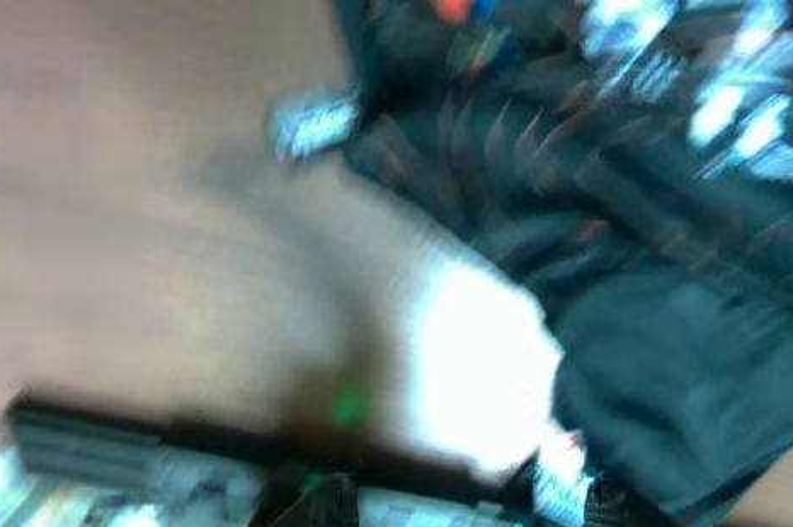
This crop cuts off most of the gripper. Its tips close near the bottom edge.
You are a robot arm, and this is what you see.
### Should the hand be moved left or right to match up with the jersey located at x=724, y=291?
right

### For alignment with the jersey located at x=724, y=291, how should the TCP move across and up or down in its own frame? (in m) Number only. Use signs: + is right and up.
(0.125, -0.040)

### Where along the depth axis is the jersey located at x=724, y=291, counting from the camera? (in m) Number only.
0.272

